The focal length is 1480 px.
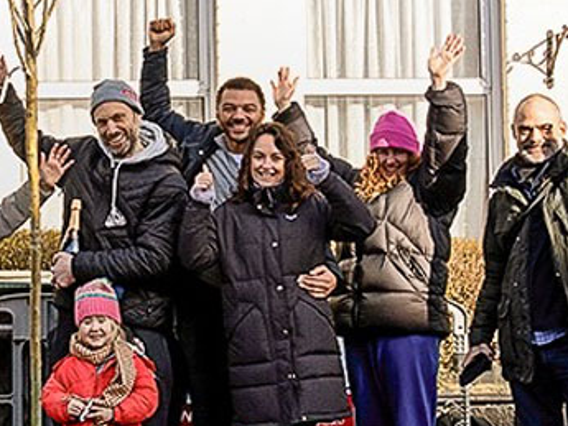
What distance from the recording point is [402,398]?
19.9 feet

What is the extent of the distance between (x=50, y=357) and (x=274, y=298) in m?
1.01

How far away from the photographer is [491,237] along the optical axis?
19.5ft

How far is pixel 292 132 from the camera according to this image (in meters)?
5.87

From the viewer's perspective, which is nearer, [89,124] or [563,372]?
[563,372]

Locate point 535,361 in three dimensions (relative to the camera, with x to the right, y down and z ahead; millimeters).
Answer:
(930, 557, 5748)

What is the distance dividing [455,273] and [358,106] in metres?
1.43

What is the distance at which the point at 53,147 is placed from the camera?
5.74 meters

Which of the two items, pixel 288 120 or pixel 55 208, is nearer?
pixel 288 120

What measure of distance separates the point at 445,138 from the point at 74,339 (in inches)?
68.5

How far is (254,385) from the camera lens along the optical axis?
5.52 m

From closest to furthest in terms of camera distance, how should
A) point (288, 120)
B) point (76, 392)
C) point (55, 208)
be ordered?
point (76, 392) → point (288, 120) → point (55, 208)

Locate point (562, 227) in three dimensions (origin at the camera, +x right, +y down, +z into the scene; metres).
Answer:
(1.02, 0.06, 5.72)

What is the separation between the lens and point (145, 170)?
18.8 ft

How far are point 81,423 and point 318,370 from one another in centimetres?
91

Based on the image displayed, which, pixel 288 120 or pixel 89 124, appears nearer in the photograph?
pixel 288 120

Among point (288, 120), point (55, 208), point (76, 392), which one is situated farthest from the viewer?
point (55, 208)

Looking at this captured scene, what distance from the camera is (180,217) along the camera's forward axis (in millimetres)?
5672

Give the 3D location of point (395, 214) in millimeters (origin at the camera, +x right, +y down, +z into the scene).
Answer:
(449, 8, 6209)

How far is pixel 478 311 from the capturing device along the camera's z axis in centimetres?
599

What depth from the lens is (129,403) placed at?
5377 millimetres

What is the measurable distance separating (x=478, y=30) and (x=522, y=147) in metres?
2.90

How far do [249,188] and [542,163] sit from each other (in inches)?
43.6
